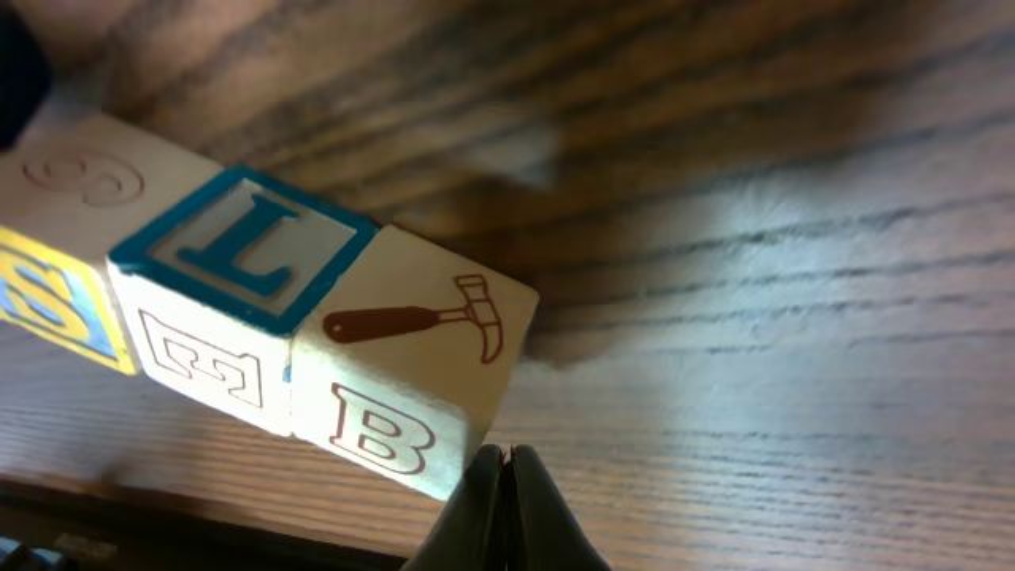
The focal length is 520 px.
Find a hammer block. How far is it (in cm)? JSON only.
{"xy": [406, 348], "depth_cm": 7.7}
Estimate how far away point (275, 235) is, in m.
0.086
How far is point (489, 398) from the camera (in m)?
0.075
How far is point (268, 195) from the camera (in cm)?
9.2
